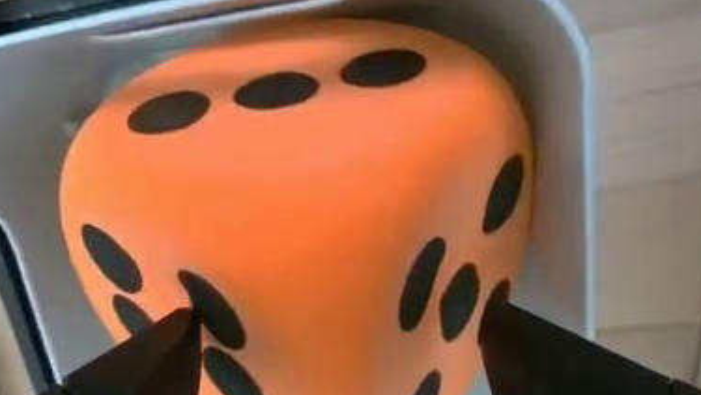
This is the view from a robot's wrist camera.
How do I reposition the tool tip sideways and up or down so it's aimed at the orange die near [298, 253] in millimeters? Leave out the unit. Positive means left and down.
+8, -20

